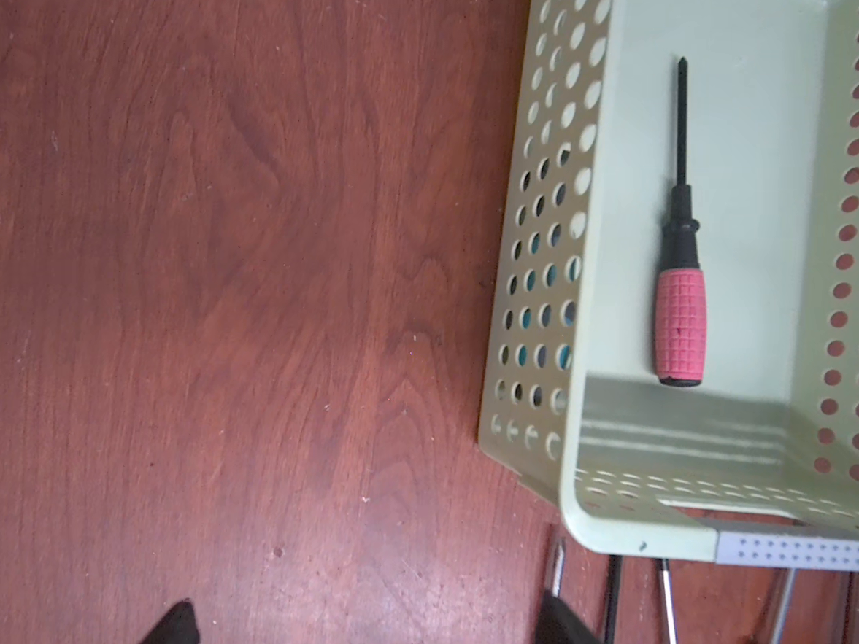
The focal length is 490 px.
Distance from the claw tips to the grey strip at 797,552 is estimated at 7.0 inches.
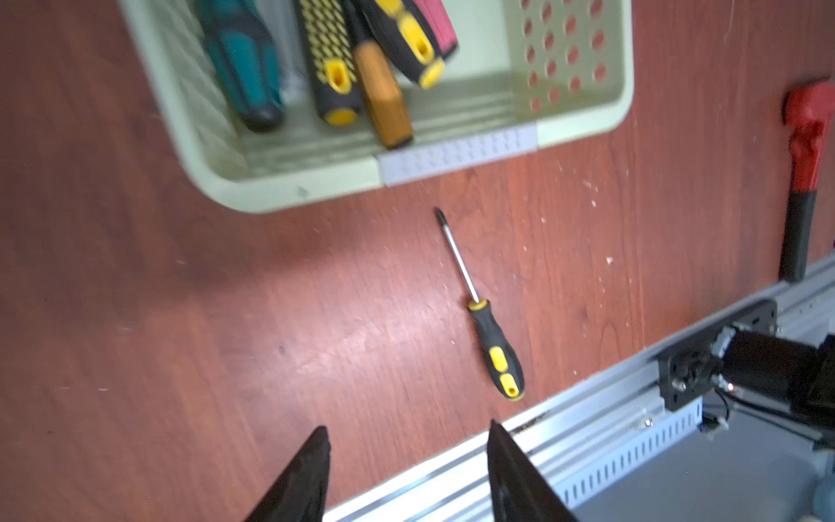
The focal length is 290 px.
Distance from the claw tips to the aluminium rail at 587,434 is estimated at 11.6 inches.
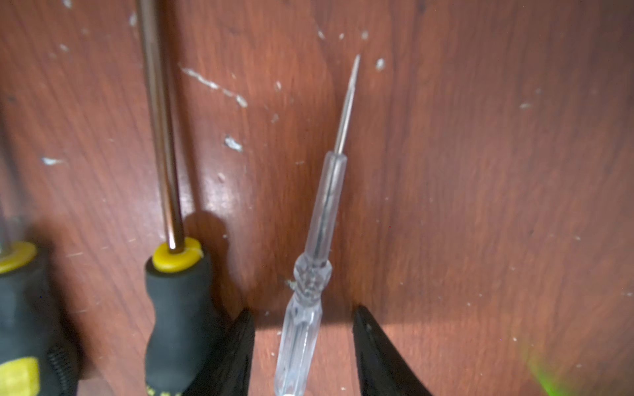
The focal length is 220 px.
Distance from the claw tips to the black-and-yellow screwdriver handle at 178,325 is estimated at 2.0 inches.
